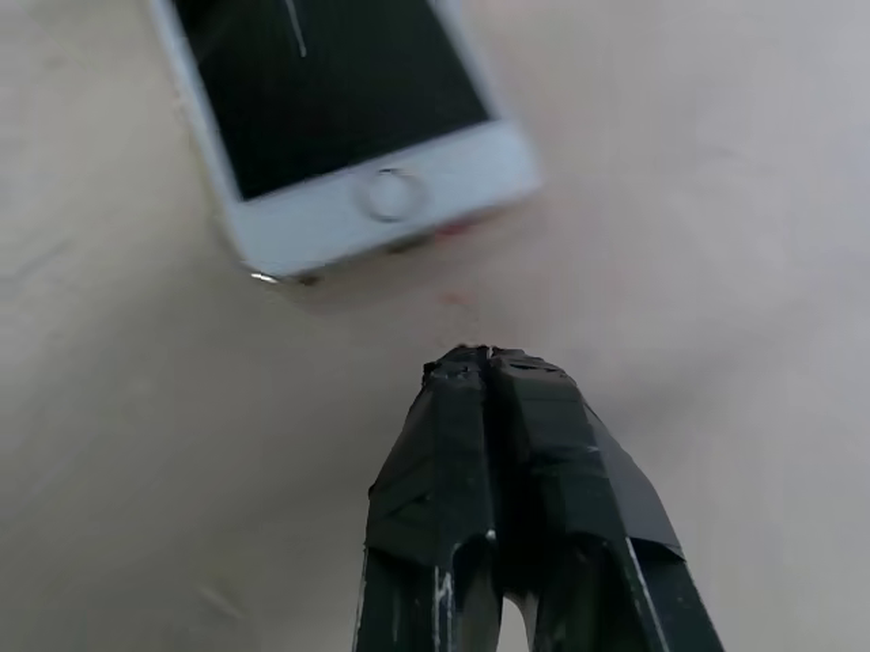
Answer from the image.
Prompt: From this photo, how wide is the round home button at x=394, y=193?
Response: 0.5 inches

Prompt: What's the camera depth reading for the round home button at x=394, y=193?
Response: 4.2 inches

